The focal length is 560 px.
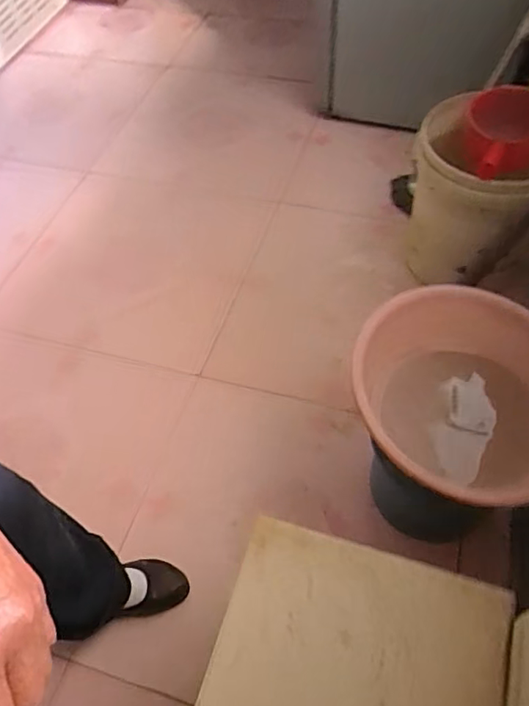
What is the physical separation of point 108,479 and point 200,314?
450 millimetres

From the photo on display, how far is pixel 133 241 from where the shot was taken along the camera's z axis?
156.2 centimetres

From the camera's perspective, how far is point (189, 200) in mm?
1676

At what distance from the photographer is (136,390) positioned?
1248mm

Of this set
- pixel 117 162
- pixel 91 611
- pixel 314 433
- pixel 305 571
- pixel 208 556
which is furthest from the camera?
pixel 117 162

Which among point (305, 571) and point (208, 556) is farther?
point (208, 556)

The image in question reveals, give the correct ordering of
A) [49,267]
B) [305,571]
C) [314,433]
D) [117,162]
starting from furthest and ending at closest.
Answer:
[117,162], [49,267], [314,433], [305,571]

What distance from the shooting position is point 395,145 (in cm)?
165.6

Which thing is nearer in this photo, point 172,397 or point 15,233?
point 172,397

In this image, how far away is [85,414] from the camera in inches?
49.11

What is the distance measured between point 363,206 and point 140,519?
1012 millimetres

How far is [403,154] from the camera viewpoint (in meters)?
1.608

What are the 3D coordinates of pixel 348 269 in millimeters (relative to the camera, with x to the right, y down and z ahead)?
(221, -218, 1481)

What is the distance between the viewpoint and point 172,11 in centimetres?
222.7

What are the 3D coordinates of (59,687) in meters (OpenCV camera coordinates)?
(-0.344, 0.561, 0.910)

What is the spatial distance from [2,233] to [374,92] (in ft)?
3.862

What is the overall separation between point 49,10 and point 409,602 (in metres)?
2.333

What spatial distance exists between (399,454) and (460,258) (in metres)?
0.716

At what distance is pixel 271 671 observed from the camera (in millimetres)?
572

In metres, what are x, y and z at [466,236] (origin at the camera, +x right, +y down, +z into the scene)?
(0.444, -0.253, 1.237)

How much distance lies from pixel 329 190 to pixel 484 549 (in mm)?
1057

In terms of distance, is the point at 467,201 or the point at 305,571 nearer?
the point at 305,571

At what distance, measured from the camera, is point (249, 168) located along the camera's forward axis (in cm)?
174.9
